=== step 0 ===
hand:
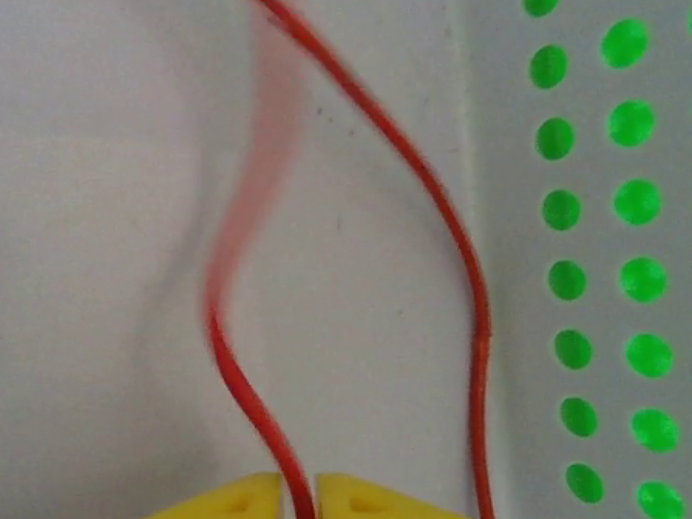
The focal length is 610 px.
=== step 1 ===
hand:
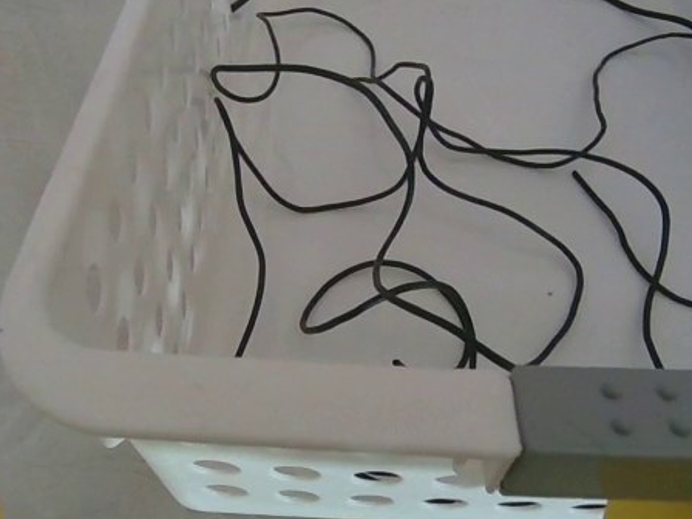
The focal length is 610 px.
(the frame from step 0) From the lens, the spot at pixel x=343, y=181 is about 115 millimeters away.
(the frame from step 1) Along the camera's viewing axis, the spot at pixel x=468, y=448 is 73 millimeters out.
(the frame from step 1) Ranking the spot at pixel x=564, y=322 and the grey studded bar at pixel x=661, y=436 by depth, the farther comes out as the spot at pixel x=564, y=322.
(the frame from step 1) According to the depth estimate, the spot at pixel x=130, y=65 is 126 millimeters from the camera.
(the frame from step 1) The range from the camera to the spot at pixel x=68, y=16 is 276 millimeters.
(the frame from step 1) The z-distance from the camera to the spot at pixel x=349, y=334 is 169 millimeters.
